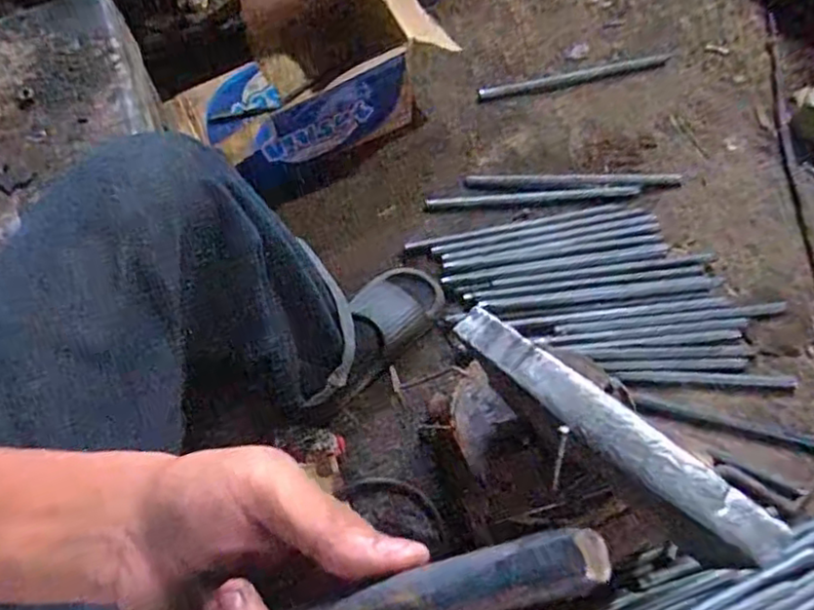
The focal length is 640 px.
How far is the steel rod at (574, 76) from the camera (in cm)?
109.3
